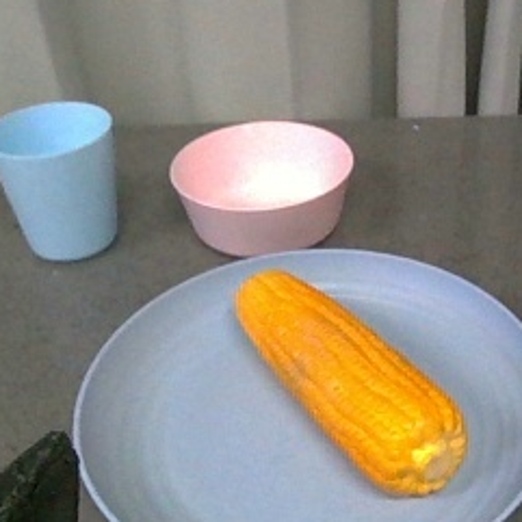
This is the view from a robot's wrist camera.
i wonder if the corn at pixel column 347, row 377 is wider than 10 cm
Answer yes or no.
no
